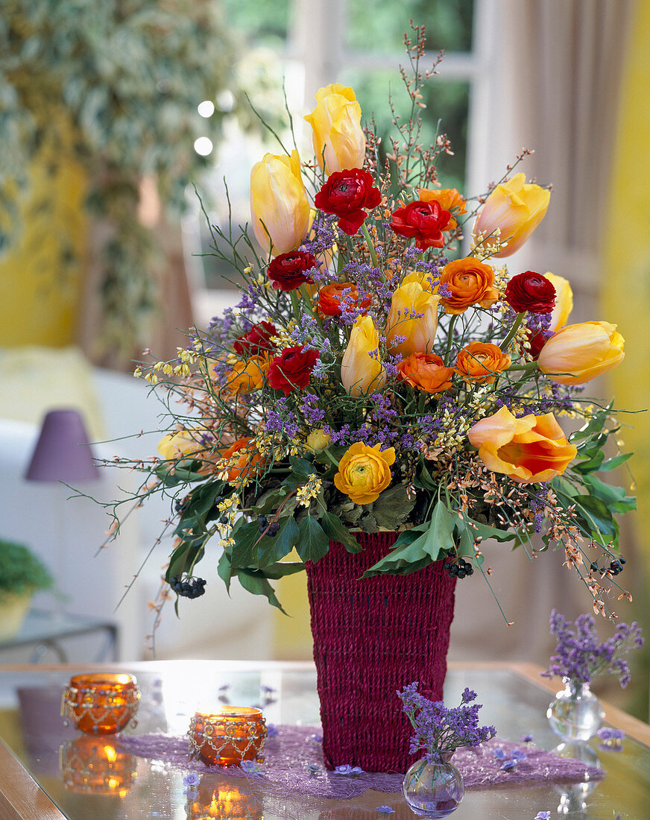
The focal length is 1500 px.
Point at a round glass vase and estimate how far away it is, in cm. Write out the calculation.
Pixel: (575, 712)
Endpoints: (573, 680), (577, 741)
Apparent size = √((577 − 573)² + (741 − 680)²) = 61 px
Physical size ≈ 5.9 cm
Distance = focal length × physical size ÷ apparent size = 1500 × 5.9 ÷ 61 = 145.1 cm
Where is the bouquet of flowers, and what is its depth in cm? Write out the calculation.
Pixel: (384, 376)
Endpoints: (404, 572), (417, 27)
Apparent size = √((417 − 404)² + (572 − 27)²) = 545 px
Physical size ≈ 44.5 cm
Distance = focal length × physical size ÷ apparent size = 1500 × 44.5 ÷ 545 = 122.5 cm
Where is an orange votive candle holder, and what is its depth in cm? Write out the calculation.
Pixel: (101, 702)
Endpoints: (60, 706), (139, 698)
Apparent size = √((139 − 60)² + (706 − 698)²) = 79 px
Physical size ≈ 7.3 cm
Distance = focal length × physical size ÷ apparent size = 1500 × 7.3 ÷ 79 = 138.6 cm
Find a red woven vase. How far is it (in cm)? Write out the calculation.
Pixel: (376, 650)
Endpoints: (367, 770), (382, 532)
Apparent size = √((382 − 367)² + (770 − 532)²) = 238 px
Physical size ≈ 20.2 cm
Distance = focal length × physical size ÷ apparent size = 1500 × 20.2 ÷ 238 = 127.3 cm
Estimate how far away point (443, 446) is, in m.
1.194
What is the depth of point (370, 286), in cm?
122.7
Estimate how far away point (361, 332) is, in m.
1.179
